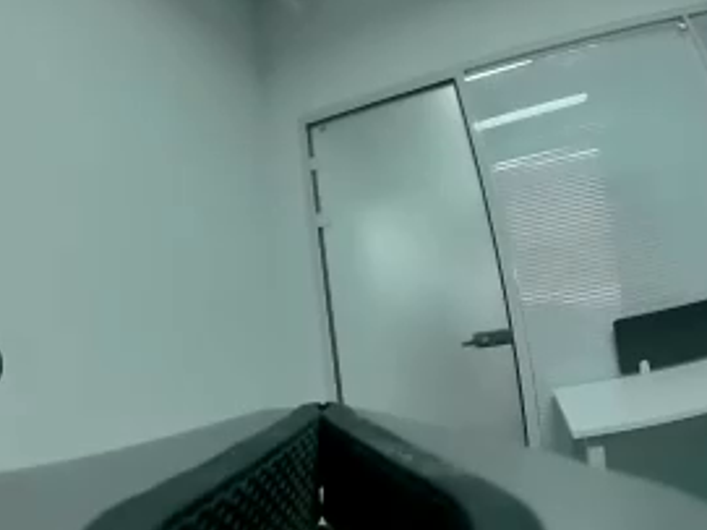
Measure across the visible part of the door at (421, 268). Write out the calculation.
Physical size ≈ 88.7 cm
Endpoints: (325, 283), (496, 258)
Size in pixels = √((496 − 325)² + (283 − 258)²) = 173 px
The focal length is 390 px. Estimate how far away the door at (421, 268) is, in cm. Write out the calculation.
Distance from the camera = focal length × physical size / size in pixels = 390 × 88.7 / 173 = 200.0 cm
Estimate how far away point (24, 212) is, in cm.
100.7
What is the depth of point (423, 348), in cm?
183.3
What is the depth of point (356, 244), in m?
2.099
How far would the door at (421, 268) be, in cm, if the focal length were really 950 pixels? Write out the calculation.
Distance from the camera = focal length × physical size / size in pixels = 950 × 88.7 / 173 = 487.1 cm
